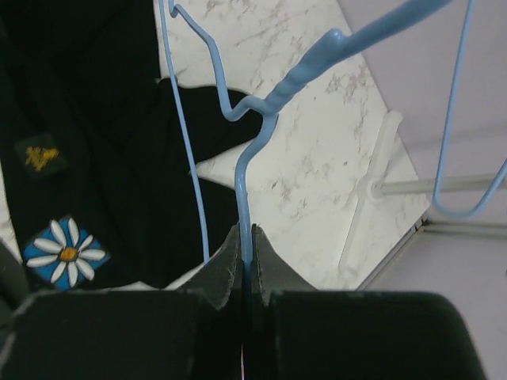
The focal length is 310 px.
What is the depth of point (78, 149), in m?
0.370
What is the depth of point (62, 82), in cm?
38.8
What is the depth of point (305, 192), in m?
0.577
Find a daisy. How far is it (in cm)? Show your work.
Location: (71, 256)
Edge pixels: (45, 238), (92, 278)
Size in the image = √((92 - 45)² + (278 - 238)²) = 62 px
Actual size ≈ 7.2 cm
Depth = focal length × actual size / size in the image = 310 × 7.2 / 62 = 36.0 cm
